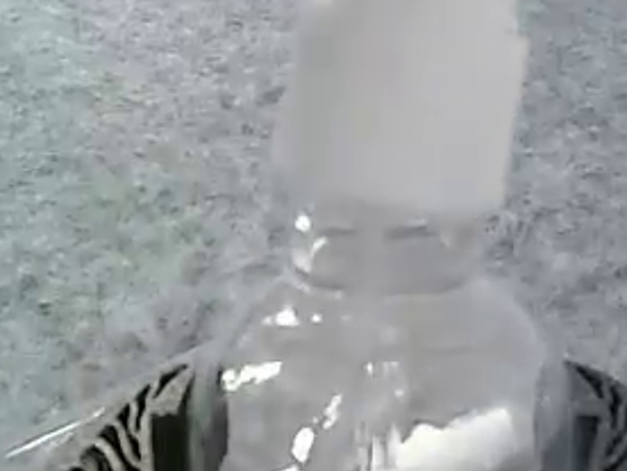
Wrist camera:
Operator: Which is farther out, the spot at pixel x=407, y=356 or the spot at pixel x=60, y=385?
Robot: The spot at pixel x=60, y=385 is the farther one.
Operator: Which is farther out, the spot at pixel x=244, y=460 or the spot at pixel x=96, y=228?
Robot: The spot at pixel x=96, y=228 is the farther one.
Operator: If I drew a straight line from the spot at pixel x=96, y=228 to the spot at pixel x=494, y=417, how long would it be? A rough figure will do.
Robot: Estimated: 20 cm.
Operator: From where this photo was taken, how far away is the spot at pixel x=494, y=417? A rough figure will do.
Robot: Looks like 11 cm.
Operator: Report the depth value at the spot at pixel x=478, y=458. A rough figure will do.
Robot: It's roughly 11 cm from the lens.
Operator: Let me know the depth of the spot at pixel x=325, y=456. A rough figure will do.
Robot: 11 cm, roughly.
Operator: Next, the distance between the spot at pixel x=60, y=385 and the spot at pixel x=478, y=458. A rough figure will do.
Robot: Estimated: 17 cm.
